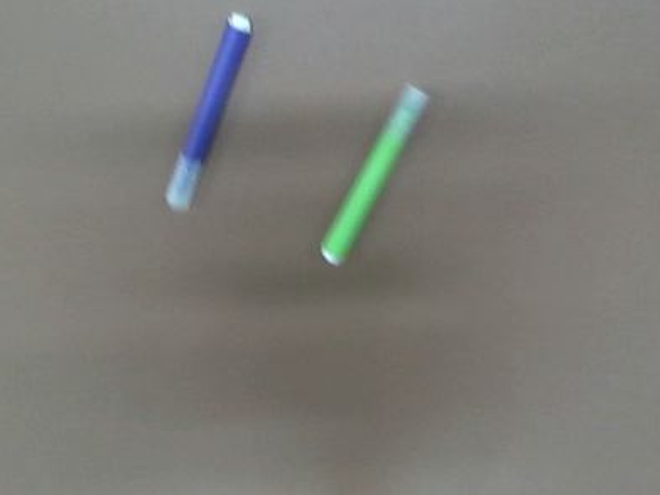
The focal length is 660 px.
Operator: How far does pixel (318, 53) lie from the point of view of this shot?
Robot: roughly 42.3 cm
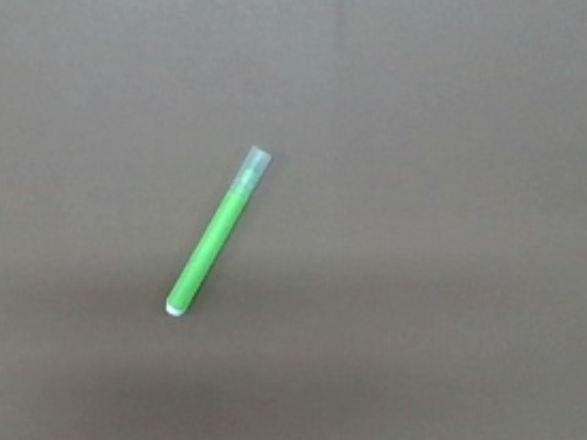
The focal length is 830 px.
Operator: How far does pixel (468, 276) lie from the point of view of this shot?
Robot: roughly 60.3 cm
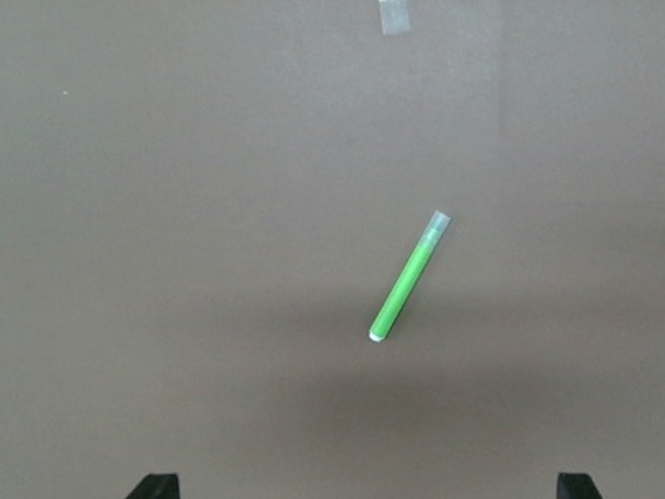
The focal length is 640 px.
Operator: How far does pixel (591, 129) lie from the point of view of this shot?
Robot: roughly 53.5 cm
